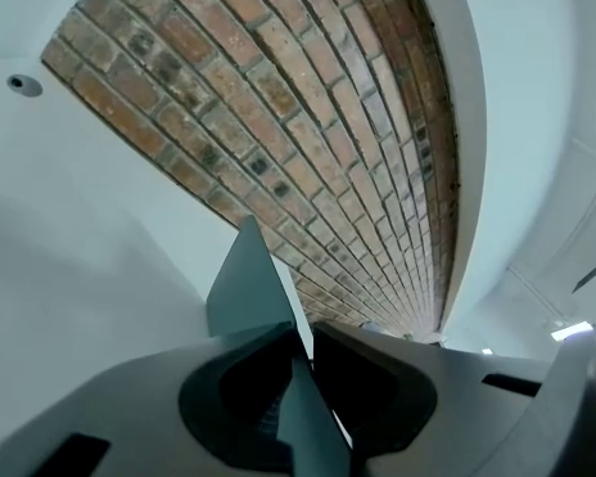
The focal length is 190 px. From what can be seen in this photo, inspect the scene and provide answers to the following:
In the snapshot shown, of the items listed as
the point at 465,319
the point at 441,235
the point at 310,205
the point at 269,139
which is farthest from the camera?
the point at 465,319

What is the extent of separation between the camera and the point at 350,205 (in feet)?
1.801

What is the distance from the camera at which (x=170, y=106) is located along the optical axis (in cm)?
26.9

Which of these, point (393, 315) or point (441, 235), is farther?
point (393, 315)

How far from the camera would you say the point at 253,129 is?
1.136 ft

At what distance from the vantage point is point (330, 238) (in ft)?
1.998

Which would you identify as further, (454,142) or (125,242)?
(454,142)

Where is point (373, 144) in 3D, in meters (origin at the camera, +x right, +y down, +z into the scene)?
(0.192, -0.240, 0.447)

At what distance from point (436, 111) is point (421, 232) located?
515 mm

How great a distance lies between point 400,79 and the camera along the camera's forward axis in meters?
0.351

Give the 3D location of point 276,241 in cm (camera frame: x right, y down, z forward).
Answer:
(-6.0, 0.7, 54.4)

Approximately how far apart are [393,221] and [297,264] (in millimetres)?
382

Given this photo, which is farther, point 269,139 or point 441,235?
point 441,235

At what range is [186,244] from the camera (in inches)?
11.29

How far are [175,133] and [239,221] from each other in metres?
0.243

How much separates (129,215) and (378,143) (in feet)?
1.774

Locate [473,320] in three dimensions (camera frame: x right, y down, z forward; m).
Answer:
(3.537, 1.708, 2.982)

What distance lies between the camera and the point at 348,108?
1.222 feet

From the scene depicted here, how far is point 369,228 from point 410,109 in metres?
0.384

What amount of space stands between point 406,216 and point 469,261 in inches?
25.59

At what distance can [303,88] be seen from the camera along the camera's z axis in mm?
322

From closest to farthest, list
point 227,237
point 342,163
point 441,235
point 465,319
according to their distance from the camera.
point 227,237 < point 342,163 < point 441,235 < point 465,319

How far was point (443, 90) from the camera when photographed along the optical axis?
0.390 metres
